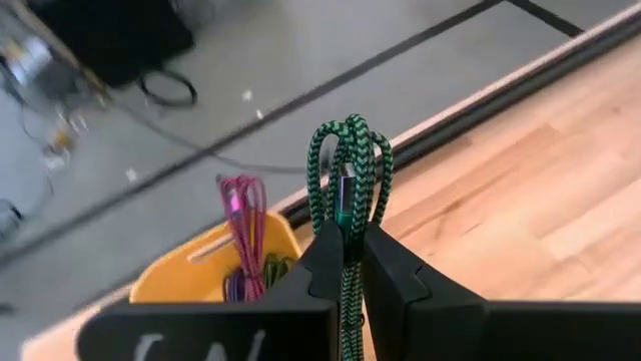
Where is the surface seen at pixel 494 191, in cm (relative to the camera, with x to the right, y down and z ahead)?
(17.4, 0.8, 32.8)

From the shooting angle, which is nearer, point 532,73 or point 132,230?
point 532,73

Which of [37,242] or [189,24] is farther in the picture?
[189,24]

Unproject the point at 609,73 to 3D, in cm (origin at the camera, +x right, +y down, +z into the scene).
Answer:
(33.0, -12.6, 37.0)

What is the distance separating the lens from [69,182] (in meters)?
1.699

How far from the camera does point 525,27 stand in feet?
5.393

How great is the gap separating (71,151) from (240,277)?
2.048 m

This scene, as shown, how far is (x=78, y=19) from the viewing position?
5.240ft

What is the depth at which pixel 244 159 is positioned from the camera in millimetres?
1566

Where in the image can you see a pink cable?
(243,217)

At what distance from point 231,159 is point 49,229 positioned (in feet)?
3.122

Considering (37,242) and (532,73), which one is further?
(37,242)

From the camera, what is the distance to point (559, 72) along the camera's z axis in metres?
0.374

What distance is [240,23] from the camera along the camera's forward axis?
7.089 feet

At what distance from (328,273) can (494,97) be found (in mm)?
380

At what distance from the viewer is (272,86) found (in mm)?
1776

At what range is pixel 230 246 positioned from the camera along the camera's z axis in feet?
0.961

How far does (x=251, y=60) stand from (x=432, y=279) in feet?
6.741
